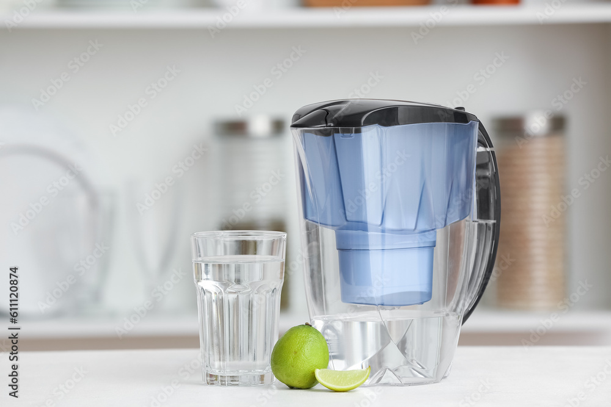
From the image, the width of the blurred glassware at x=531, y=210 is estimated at 10.0 cm.
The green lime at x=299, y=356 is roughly 5.7 cm across.
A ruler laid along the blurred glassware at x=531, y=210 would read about 31.3 cm.
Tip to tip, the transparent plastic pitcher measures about 26.0 cm.
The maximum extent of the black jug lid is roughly 16.6 cm.
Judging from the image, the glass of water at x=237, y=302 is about 14.2 cm long.
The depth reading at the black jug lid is 87.7 cm.
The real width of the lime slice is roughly 1.8 cm.
